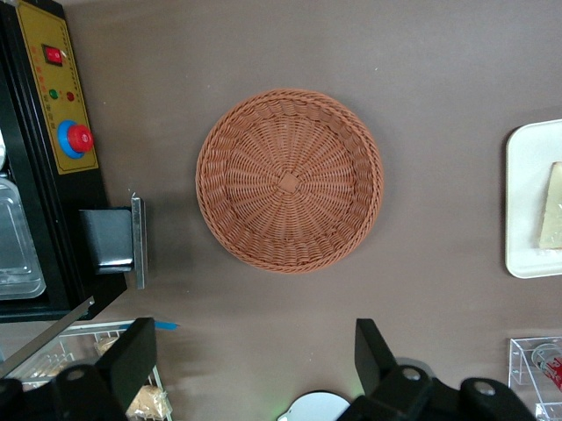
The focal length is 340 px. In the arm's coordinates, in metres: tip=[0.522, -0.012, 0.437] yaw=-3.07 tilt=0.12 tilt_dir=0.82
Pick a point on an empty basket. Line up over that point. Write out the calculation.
Empty basket: at (290, 181)
Where the gripper would land: (297, 184)
Gap right in the image ≈ -0.012 m
Gap up in the image ≈ 0.006 m
Image right, in the arm's axes = (cos(yaw), sin(yaw)) = (cos(-3.07), sin(-3.07)) = (-0.997, -0.072)
Image up, in the arm's axes = (-sin(yaw), cos(yaw)) = (0.072, -0.997)
Move = gap right · image right + gap up · image up = -0.012 · (-0.997, -0.072) + 0.006 · (0.072, -0.997) = (0.012, -0.005) m
Target = tip + move = (0.522, -0.012) + (0.012, -0.005) = (0.534, -0.017) m
Distance to move = √(0.012² + (-0.005)²) = 0.013 m
Lined up before moving (within 0.02 m)? 0.013 < 0.02, so yes
